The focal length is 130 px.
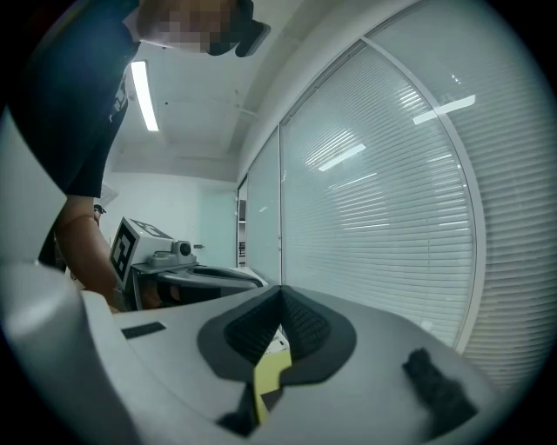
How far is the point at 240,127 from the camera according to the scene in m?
2.44

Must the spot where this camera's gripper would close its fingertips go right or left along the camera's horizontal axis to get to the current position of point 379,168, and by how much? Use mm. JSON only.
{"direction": "right", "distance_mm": 418}

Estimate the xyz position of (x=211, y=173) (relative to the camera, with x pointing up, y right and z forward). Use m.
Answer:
(1.028, -1.455, 2.541)

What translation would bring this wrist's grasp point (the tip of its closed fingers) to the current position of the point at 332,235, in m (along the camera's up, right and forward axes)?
(-0.021, 0.285, 0.561)

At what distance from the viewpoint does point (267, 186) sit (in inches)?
54.44

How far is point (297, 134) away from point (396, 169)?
81.0 cm

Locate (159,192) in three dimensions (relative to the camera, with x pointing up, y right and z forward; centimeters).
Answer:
(54.6, -227.9, 194.7)

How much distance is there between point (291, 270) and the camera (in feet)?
3.16

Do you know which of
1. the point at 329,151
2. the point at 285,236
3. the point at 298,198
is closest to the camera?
the point at 329,151

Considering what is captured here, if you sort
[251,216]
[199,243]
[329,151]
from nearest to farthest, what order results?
[329,151] < [251,216] < [199,243]

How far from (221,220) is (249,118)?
217.0cm

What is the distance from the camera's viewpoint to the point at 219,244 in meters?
2.38

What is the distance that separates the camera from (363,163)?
50.8 cm

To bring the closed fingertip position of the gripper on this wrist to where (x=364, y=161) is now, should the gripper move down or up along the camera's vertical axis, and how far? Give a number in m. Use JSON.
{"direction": "up", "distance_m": 0.324}

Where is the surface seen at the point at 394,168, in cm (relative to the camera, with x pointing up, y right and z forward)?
(20.5, 44.2, 38.9)

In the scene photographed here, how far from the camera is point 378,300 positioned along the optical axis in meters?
0.42

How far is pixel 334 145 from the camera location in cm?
64.2

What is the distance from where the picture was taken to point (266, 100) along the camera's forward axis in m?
1.60

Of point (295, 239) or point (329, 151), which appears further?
point (295, 239)

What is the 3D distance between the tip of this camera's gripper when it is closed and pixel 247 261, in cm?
194.8

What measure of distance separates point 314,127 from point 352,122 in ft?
1.01

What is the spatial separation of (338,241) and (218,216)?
2.36 metres

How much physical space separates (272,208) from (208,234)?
67.41 inches

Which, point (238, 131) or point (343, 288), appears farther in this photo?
point (238, 131)

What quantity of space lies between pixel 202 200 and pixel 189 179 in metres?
0.52

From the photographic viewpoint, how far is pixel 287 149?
3.476 feet
